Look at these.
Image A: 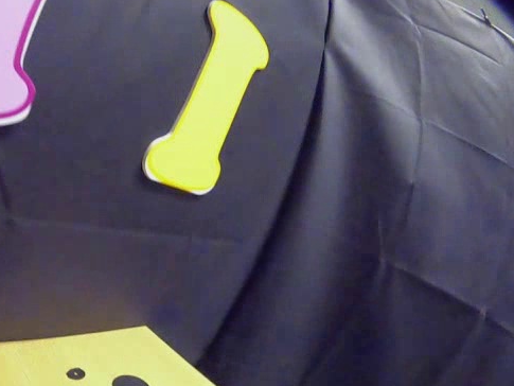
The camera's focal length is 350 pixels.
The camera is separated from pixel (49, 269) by 12.6 inches.
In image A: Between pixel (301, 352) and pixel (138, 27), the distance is 27.8 inches.
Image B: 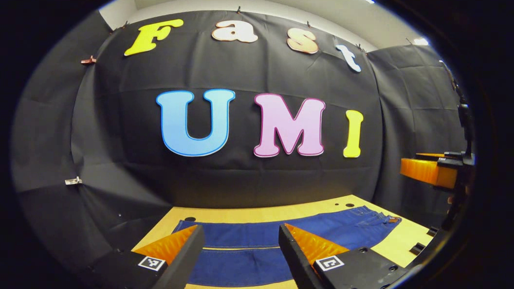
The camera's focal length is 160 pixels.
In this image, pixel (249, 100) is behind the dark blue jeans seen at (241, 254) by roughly 10.9 inches.
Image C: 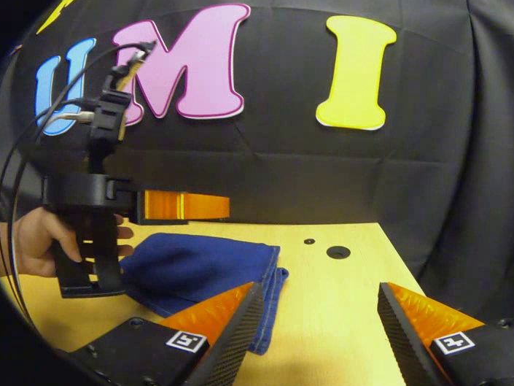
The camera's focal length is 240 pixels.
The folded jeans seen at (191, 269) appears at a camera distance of 16.6 inches.
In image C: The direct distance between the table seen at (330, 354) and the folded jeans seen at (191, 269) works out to 11.6 inches.
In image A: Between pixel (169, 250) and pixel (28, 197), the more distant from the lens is pixel (169, 250).
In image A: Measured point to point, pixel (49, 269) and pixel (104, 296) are 5.0 inches apart.
